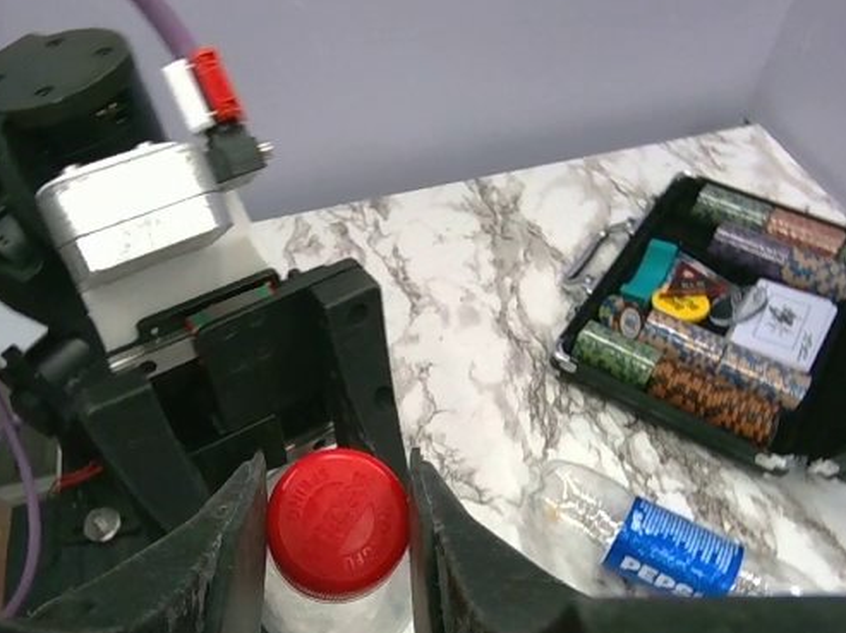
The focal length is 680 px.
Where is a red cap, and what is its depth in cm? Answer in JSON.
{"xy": [338, 508], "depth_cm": 14.1}
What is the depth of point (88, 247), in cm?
15.9
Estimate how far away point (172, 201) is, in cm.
16.5
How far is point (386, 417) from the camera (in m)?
0.24
